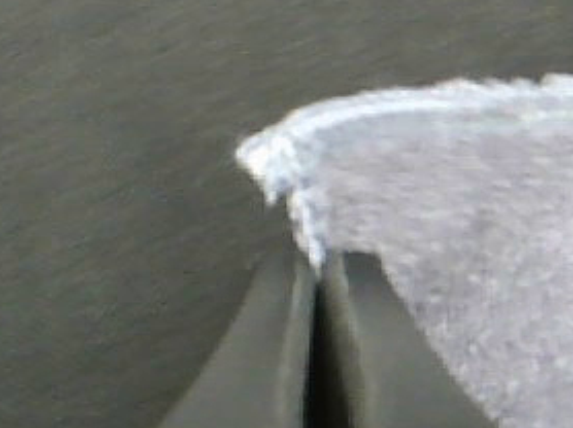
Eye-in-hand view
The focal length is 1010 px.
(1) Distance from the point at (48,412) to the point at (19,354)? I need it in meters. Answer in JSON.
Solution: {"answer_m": 0.016}
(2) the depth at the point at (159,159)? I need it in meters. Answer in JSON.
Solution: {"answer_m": 0.269}
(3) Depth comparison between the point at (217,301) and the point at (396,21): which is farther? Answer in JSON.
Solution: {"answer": "point at (396,21)"}
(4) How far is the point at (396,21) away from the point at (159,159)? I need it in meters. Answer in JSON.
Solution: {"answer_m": 0.083}
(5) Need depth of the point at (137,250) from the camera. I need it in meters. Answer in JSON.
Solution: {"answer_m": 0.252}
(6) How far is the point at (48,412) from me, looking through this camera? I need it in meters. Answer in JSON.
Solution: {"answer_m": 0.230}
